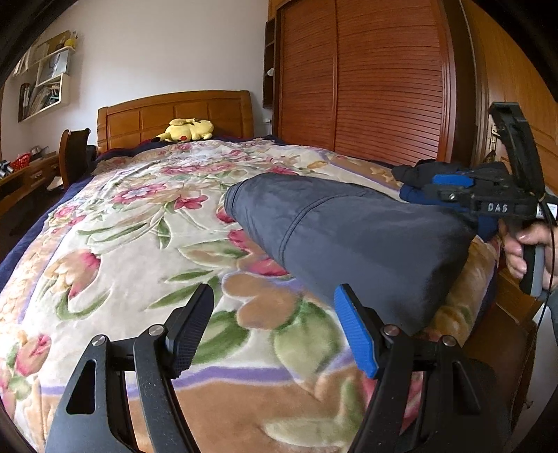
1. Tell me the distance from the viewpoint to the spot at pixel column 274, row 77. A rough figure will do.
142 centimetres.
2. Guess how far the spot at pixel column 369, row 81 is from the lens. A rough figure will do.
79 centimetres.
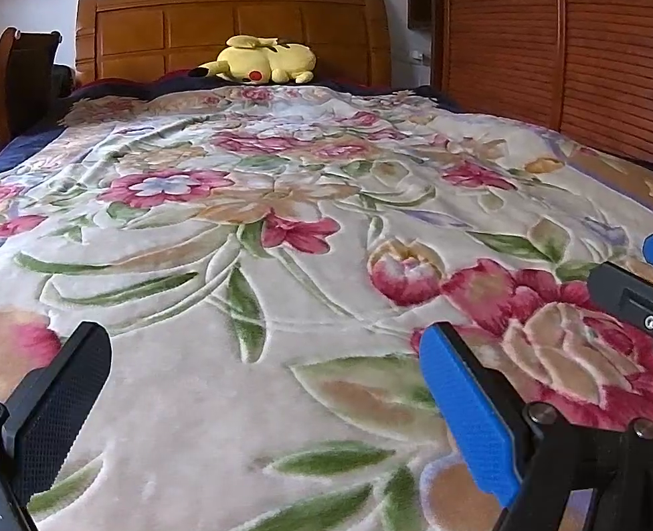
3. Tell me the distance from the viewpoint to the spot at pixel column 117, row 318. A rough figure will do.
30 centimetres.
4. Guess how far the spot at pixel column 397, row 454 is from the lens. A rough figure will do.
22 centimetres.
